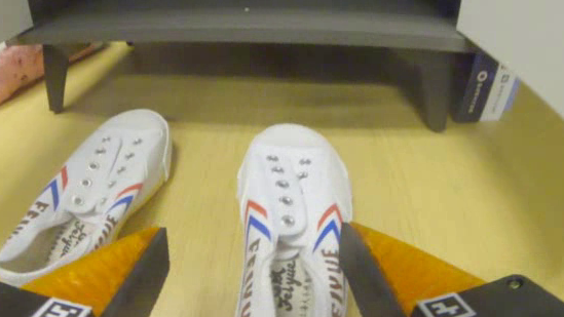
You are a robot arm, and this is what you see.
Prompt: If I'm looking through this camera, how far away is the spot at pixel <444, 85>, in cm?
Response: 31.1 cm

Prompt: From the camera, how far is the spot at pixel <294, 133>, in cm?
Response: 27.5 cm

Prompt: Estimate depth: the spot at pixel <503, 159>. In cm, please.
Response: 31.1 cm

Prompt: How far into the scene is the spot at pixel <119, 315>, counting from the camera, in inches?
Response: 3.5 in

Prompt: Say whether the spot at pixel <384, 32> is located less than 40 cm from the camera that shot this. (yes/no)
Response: Yes

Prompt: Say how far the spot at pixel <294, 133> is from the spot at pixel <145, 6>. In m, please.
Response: 0.233 m

